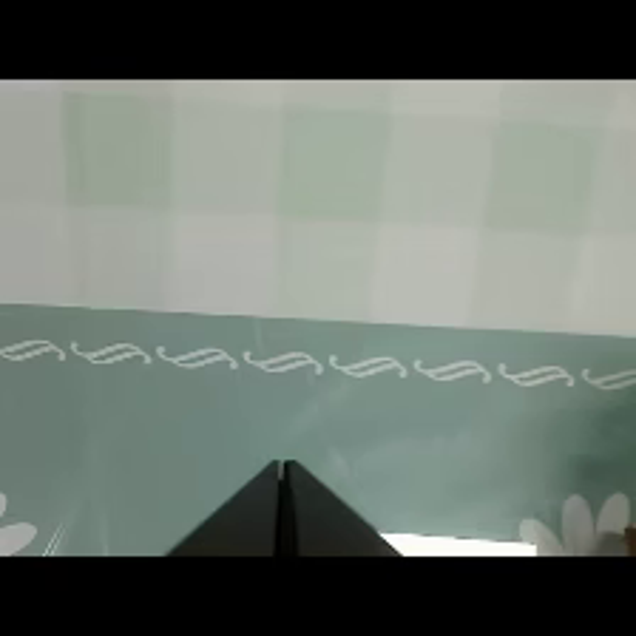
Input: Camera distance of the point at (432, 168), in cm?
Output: About 26.0 cm.
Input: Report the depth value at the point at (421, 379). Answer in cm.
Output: About 29.0 cm.
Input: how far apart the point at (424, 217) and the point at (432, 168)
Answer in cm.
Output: About 1.9 cm.
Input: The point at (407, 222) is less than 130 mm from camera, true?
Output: No.
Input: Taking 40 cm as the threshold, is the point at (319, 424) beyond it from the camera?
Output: No.
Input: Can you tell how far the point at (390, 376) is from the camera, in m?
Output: About 0.289 m.
